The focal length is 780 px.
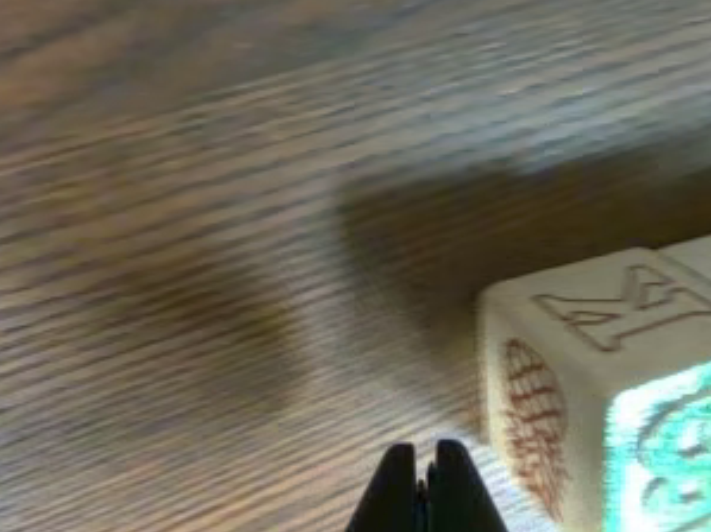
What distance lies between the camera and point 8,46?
81 millimetres

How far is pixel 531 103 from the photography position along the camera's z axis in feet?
0.340

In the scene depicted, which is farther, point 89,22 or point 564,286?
point 564,286

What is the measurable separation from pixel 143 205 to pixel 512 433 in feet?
0.200

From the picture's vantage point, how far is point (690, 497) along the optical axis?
0.098 m

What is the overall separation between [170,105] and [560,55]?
0.052 meters

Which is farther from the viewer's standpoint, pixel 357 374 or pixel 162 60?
pixel 357 374

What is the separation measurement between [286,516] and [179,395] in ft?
0.088

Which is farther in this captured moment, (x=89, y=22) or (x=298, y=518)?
(x=298, y=518)

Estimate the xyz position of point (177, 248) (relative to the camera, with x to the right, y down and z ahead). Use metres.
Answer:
(-0.021, -0.002, 0.095)

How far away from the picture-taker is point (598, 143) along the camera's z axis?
0.110 meters

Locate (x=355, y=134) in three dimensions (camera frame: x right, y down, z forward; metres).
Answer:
(0.000, -0.017, 0.097)

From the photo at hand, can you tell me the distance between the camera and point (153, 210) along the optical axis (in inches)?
3.64

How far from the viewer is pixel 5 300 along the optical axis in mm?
91

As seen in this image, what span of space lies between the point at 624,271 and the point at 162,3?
0.073m

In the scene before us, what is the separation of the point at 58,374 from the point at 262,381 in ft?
0.082

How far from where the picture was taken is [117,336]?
0.097 meters

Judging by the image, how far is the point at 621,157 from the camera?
0.112 meters

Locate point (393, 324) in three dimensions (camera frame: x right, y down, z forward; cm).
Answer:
(0.6, 0.8, 11.0)

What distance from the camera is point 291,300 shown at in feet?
0.338

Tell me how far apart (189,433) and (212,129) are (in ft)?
0.134
